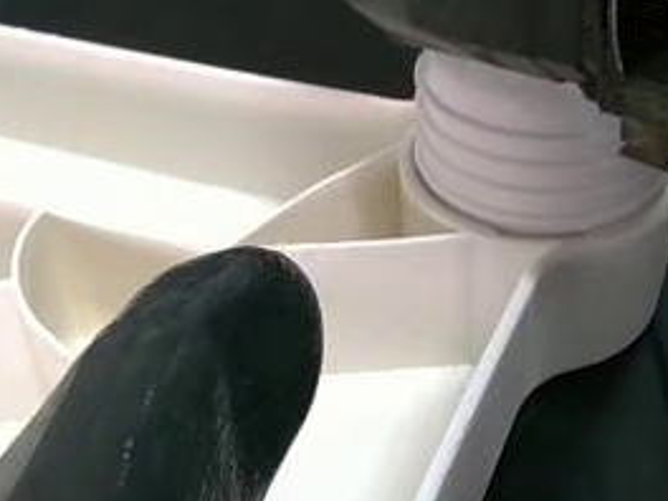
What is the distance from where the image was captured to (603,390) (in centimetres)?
21.2

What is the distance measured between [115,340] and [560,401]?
150mm

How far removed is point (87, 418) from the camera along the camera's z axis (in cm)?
6.9

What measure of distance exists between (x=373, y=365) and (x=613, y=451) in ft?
0.170

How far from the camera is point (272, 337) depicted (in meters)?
0.090

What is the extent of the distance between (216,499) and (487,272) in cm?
11.8

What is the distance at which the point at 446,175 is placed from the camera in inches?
7.17

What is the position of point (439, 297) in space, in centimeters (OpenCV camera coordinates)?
(1.9, 0.9, 18.8)

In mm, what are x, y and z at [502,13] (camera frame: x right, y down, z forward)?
(22, -31, 132)

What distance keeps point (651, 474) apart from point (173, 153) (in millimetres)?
124

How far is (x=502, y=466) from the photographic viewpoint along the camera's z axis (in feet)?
0.656

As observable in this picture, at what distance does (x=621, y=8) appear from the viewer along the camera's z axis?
117mm

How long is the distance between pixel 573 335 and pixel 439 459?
0.191 feet

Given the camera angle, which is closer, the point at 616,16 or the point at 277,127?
the point at 616,16

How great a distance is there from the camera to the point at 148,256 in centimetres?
19.7

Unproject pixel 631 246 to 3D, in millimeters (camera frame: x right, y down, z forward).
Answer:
(55, -1, 187)

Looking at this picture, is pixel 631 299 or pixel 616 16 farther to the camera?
pixel 631 299

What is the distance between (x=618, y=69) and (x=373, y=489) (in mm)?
87

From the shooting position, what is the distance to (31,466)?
0.218ft

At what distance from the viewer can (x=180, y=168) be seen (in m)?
0.235
